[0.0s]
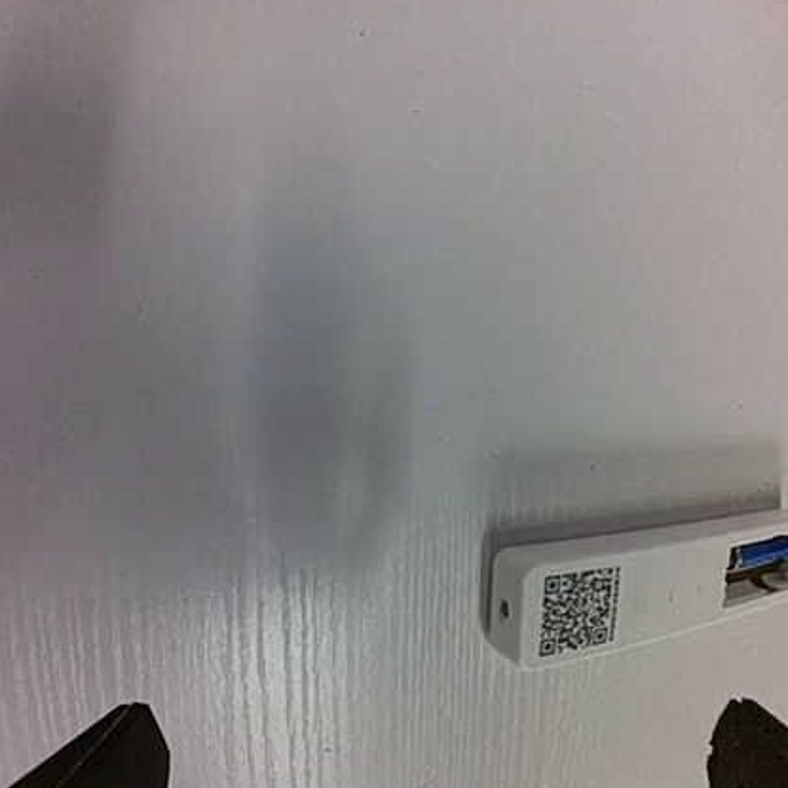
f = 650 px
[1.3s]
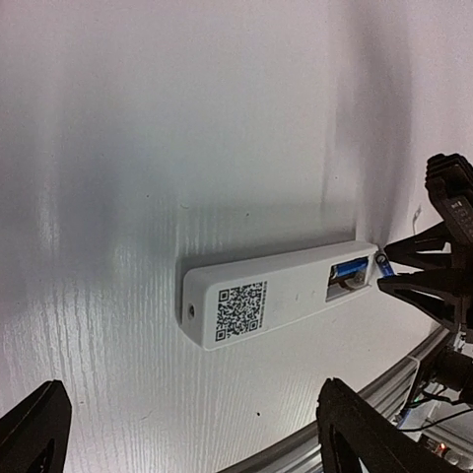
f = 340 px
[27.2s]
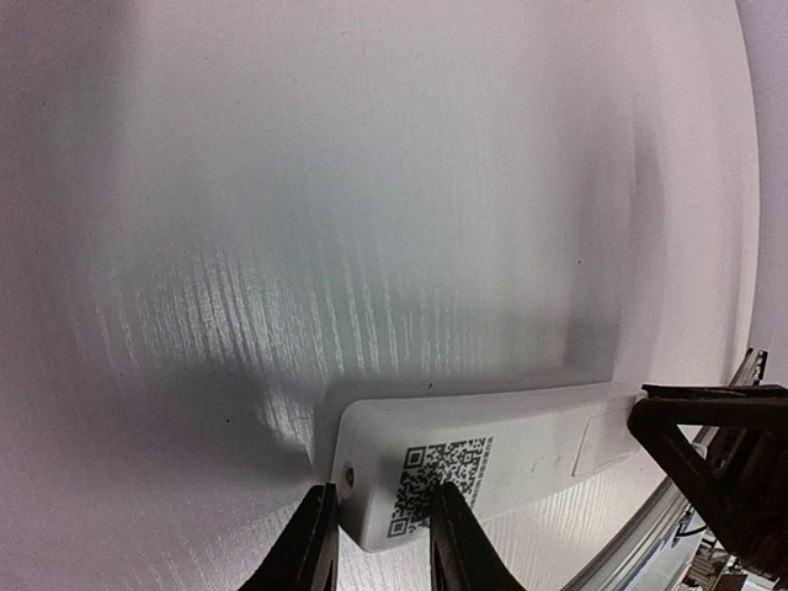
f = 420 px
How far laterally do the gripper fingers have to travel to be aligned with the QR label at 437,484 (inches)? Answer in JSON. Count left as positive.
{"left_in": -0.5}

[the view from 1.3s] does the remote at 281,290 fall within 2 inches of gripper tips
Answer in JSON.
{"value": false}

